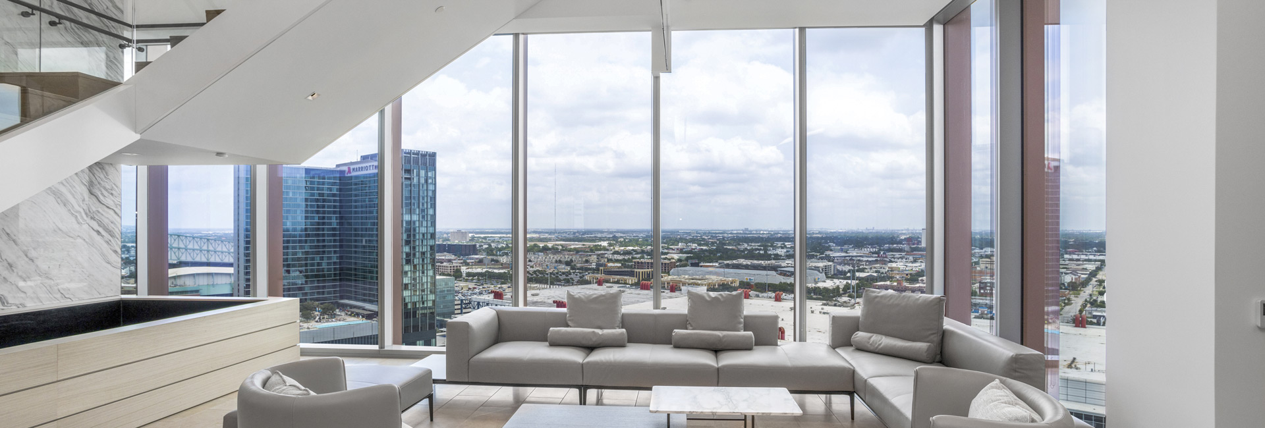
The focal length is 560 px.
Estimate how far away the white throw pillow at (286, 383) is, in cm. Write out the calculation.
Edge pixels: (271, 371), (315, 394)
Actual size ~ 21.6 cm
Size in the image = sqrt((315 - 271)**2 + (394 - 371)**2) = 50 px
Depth = focal length * actual size / size in the image = 560 * 21.6 / 50 = 241.9 cm
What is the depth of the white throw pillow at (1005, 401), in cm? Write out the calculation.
Edge pixels: (968, 410), (1043, 420)
Actual size ~ 30.4 cm
Size in the image = sqrt((1043 - 968)**2 + (420 - 410)**2) = 76 px
Depth = focal length * actual size / size in the image = 560 * 30.4 / 76 = 224.0 cm
